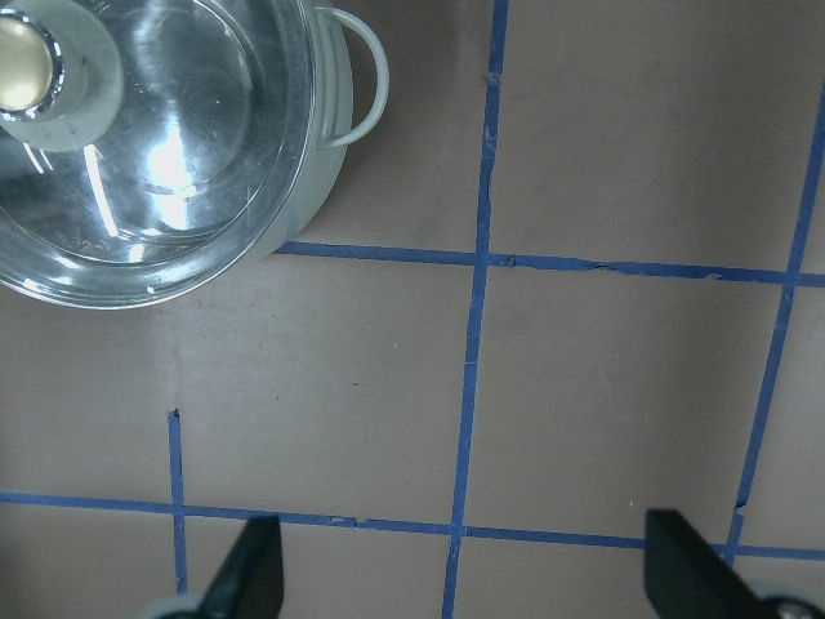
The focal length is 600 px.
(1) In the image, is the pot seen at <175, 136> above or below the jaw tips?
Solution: In the image, the pot seen at <175, 136> is above the jaw tips.
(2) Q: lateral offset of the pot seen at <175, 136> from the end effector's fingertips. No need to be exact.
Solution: Maybe 7 inches to the left.
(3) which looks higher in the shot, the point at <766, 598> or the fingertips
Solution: The fingertips are higher in the shot.
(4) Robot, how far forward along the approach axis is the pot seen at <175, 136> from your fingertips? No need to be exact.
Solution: Around 10 inches forward.
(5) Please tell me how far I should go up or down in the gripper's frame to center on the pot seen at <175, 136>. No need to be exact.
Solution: Move 6 inches up.
